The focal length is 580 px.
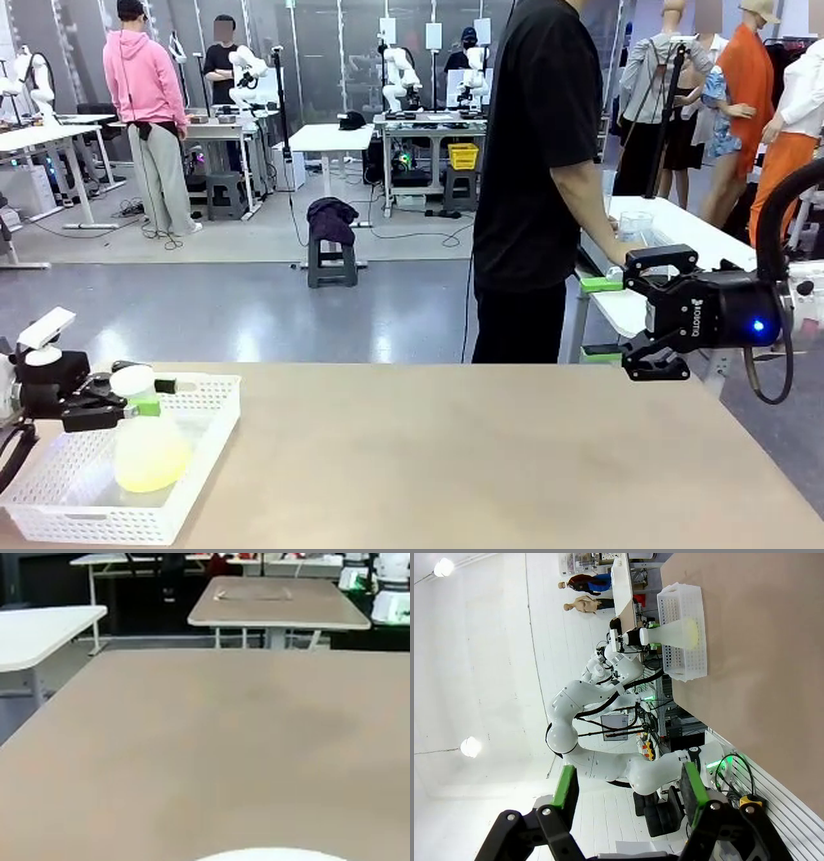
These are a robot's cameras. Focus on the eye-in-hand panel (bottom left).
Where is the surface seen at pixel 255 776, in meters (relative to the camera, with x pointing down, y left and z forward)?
(0.065, -0.047, 0.539)

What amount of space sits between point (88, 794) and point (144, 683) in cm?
34.5

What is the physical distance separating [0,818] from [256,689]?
16.74 inches

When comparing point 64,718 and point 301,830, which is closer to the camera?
point 301,830

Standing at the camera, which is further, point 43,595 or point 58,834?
point 43,595

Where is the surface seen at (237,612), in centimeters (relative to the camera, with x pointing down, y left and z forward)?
(-32.6, -10.8, 196.4)

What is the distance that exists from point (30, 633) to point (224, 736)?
0.75 metres

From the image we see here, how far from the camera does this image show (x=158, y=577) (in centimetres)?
427.4

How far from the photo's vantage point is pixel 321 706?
725 mm

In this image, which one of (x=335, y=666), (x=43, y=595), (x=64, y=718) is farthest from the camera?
(x=43, y=595)

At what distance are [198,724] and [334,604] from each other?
1.55 metres

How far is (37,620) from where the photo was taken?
137.4 centimetres

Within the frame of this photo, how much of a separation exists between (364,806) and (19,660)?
0.74 metres

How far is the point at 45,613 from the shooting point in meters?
1.43

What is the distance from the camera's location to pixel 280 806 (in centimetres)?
48.4

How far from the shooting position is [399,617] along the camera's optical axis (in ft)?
6.14

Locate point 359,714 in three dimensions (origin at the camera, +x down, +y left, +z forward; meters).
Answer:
(0.007, -0.191, 0.697)

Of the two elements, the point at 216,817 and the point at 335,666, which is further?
the point at 335,666

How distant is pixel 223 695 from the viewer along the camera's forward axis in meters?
0.78

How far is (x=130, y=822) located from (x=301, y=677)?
45.4 cm

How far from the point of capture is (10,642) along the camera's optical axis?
1.15 meters

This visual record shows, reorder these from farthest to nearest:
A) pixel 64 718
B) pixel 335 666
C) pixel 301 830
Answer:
pixel 335 666 → pixel 64 718 → pixel 301 830

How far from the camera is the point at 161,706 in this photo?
737 millimetres
